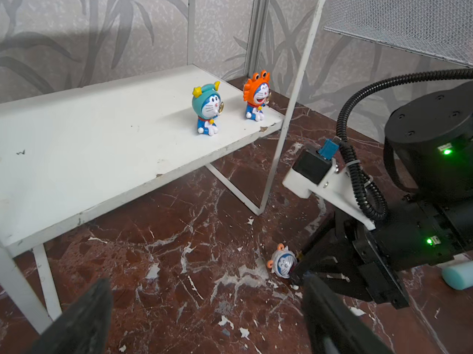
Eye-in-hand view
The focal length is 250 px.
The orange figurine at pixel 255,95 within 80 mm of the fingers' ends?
Nope.

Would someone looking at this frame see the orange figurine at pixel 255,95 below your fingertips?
Nope.

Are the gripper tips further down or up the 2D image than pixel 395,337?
Up.

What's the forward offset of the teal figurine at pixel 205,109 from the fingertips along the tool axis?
~16.9 cm.

